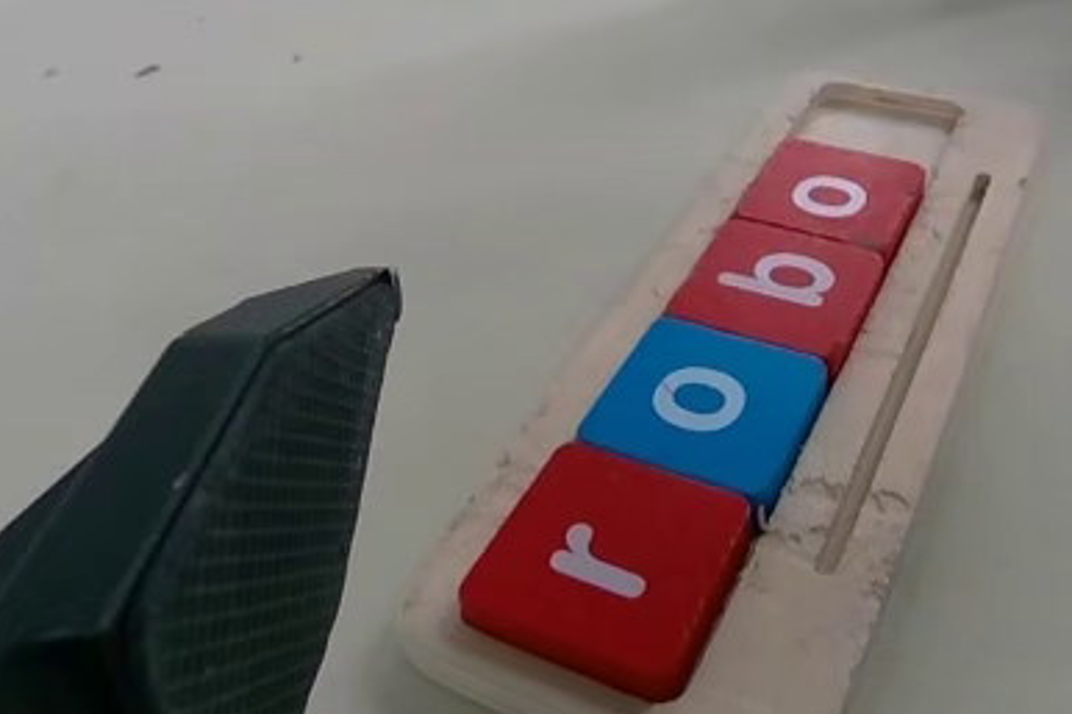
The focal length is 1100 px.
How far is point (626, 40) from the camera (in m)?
0.32
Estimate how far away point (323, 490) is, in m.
0.08
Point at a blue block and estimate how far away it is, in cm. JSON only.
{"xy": [709, 407], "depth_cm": 18.0}
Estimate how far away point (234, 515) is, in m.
0.07
